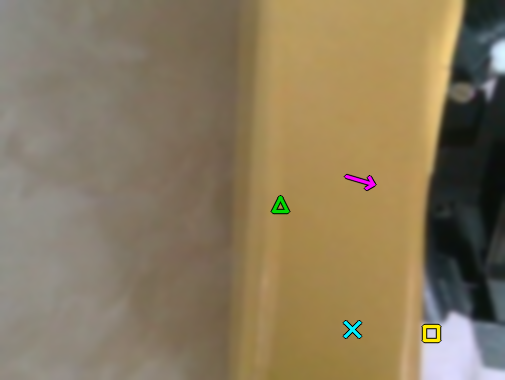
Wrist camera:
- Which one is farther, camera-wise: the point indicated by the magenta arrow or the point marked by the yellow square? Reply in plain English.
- The point marked by the yellow square is further.
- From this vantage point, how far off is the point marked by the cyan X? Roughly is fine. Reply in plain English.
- The point marked by the cyan X sits about 0.07m away.
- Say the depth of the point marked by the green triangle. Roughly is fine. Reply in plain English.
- 0.07m from the camera.
